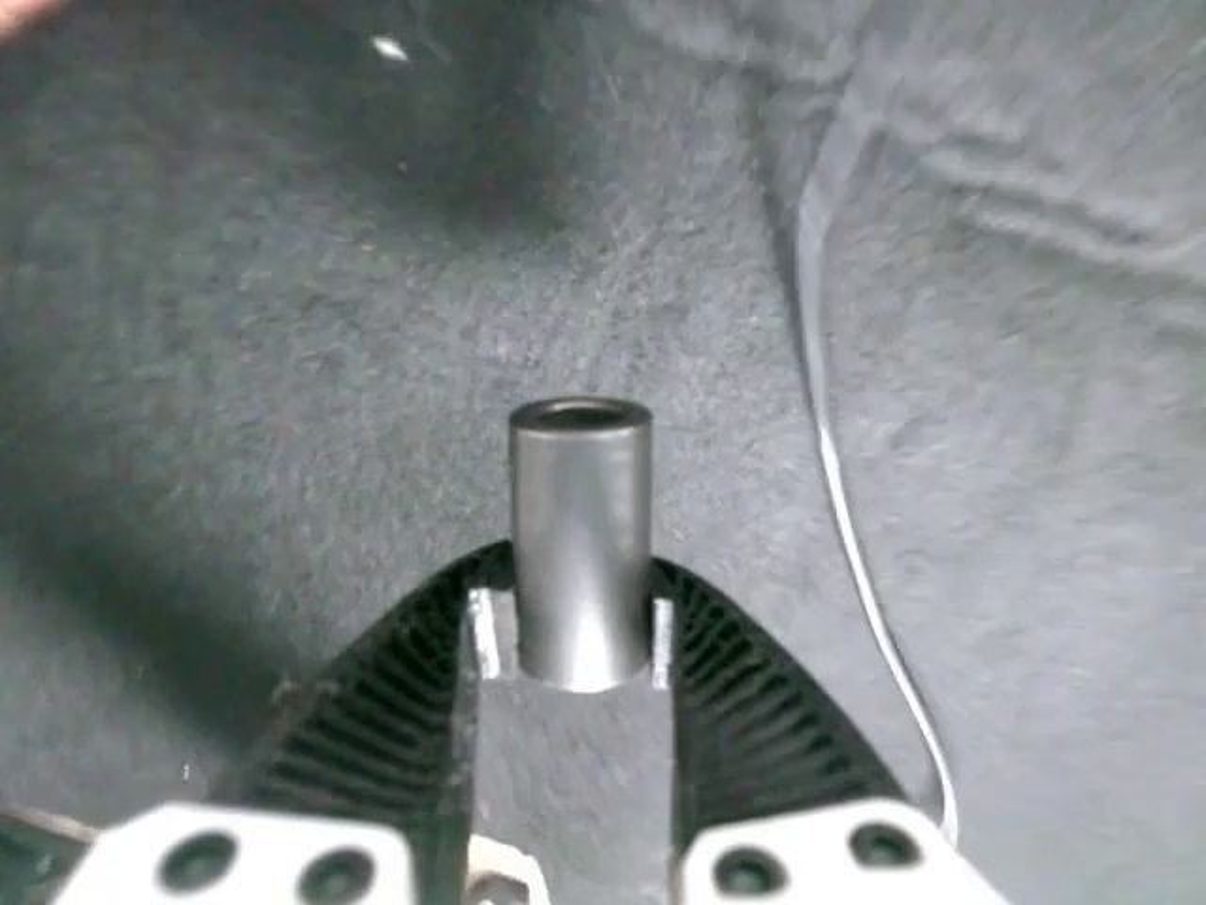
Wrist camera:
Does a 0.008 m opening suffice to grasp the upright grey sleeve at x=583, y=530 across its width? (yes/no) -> no
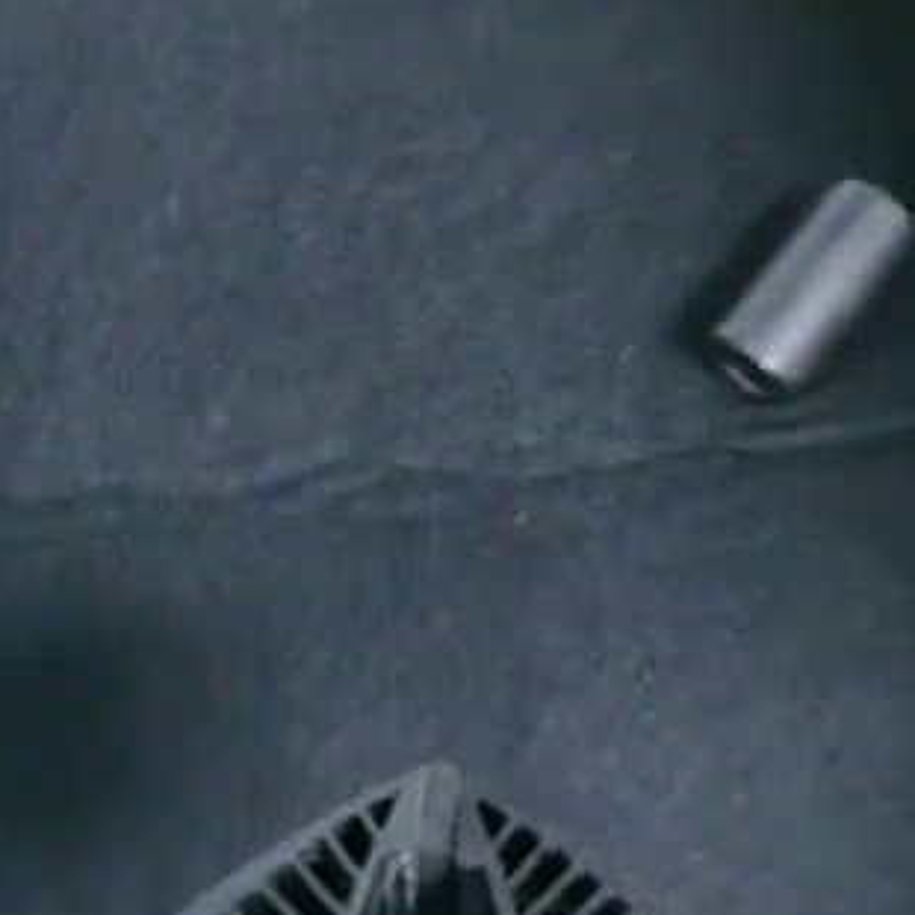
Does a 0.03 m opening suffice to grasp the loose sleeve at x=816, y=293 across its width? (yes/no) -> yes
